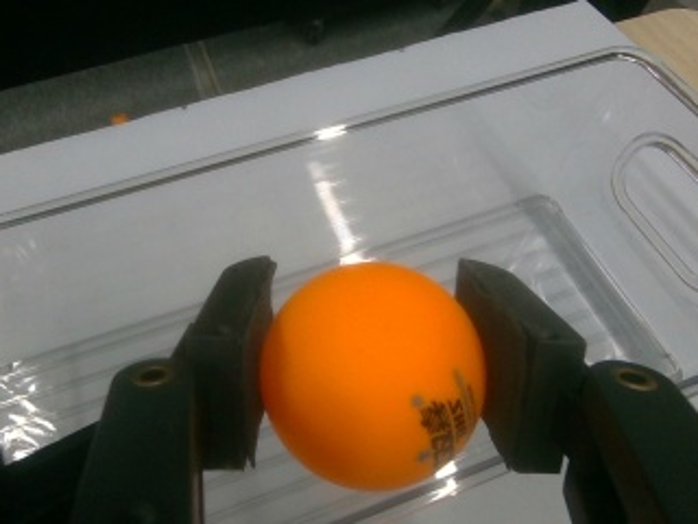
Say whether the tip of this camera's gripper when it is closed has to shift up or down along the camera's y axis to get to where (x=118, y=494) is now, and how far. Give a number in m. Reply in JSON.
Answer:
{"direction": "down", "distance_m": 0.016}

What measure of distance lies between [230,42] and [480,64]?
1.169 metres

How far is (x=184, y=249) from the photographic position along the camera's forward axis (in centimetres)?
19.8

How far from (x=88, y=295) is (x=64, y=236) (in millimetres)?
34

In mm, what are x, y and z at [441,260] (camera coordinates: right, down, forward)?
(38, 0, 199)

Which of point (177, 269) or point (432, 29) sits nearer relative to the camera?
point (177, 269)

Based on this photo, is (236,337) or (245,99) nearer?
(236,337)

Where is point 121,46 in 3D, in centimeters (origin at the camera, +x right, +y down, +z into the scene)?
(-50.6, -47.7, 101.7)

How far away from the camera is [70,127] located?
109.7 cm

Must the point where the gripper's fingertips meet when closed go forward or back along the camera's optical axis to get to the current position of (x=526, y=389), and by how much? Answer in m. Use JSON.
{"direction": "back", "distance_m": 0.042}

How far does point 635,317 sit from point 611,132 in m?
0.098

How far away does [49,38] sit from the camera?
36.96 inches

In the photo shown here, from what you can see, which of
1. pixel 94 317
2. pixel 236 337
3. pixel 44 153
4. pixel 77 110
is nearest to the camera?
pixel 236 337

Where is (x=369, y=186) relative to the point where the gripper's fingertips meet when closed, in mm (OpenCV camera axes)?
(7, -41, 104)

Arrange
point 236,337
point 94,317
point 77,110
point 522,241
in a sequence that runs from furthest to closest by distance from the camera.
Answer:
point 77,110
point 522,241
point 94,317
point 236,337

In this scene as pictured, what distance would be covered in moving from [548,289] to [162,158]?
18.4 centimetres

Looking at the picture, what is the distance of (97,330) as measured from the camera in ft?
0.587

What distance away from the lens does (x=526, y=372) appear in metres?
0.071

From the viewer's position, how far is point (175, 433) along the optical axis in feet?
0.178

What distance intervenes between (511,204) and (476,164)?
0.025m

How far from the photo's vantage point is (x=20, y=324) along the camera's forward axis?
17.9cm

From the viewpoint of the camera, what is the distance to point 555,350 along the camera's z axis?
0.070 metres

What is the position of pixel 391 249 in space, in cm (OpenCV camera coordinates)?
(1.8, -0.5, 20.1)

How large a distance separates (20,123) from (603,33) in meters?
1.258

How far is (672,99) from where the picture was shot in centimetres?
15.6

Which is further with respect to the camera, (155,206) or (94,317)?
(155,206)

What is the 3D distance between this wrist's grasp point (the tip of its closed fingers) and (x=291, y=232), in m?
0.096
